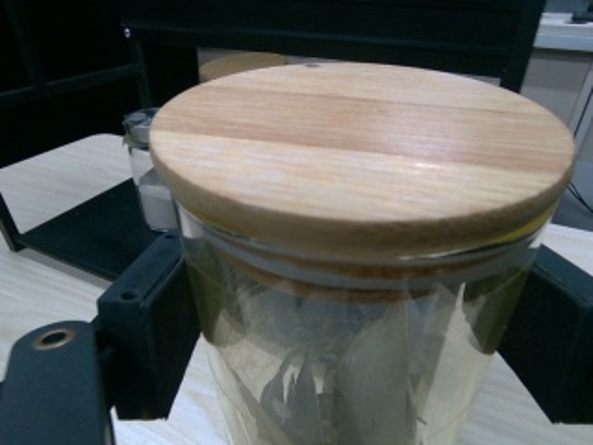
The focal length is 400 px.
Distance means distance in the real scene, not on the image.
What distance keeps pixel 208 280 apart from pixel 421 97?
53mm

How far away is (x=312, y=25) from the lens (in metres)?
0.355

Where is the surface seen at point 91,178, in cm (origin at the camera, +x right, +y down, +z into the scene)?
(-26.3, -5.6, 52.1)

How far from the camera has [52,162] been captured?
56.3 cm

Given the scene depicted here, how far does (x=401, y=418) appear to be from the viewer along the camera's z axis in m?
0.067

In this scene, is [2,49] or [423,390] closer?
[423,390]

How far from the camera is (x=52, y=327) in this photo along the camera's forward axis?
0.069 metres

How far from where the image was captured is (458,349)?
62 mm

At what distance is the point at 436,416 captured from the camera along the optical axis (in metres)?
0.070

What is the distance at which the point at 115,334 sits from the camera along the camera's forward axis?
72 mm

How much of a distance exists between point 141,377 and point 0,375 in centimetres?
26.4

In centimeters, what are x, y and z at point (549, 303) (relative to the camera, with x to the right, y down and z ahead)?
(4.8, 1.5, 7.5)

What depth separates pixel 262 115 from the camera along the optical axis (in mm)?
70

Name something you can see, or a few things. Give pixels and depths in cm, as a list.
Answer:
- jar (354, 158): 5.7 cm

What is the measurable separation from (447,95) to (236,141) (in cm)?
4.4

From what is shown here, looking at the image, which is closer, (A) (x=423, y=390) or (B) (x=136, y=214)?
(A) (x=423, y=390)

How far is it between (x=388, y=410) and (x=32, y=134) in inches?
48.71

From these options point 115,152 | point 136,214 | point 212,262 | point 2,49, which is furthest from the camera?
point 2,49
